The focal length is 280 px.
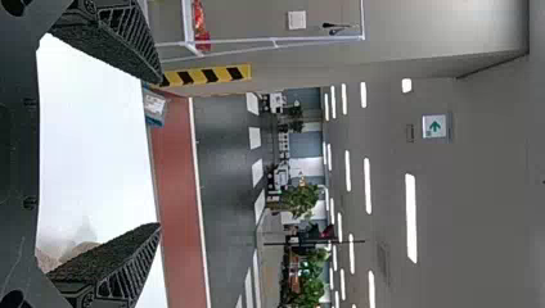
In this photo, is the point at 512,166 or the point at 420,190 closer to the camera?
the point at 512,166

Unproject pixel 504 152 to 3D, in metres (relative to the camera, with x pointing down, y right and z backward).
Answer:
(-0.005, 1.803, -2.142)

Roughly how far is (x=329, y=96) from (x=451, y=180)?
6.087 m

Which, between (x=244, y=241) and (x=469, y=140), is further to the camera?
(x=244, y=241)

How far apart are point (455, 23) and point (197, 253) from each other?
302.2cm

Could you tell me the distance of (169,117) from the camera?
8.238 ft

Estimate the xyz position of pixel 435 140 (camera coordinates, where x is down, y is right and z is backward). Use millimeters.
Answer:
(-143, 1894, -3227)

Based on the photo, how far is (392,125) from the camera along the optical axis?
460.8 centimetres

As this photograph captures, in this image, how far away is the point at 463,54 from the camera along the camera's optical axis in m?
1.888

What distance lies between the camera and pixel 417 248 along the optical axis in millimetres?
3905

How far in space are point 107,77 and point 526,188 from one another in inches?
102.23

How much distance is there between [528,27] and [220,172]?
3.473 meters

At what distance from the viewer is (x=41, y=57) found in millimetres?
332

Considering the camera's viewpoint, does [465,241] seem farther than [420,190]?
No

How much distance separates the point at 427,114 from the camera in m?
3.369

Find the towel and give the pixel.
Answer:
(55, 257)

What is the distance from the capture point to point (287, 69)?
6.668 feet

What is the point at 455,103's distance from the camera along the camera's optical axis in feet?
9.003
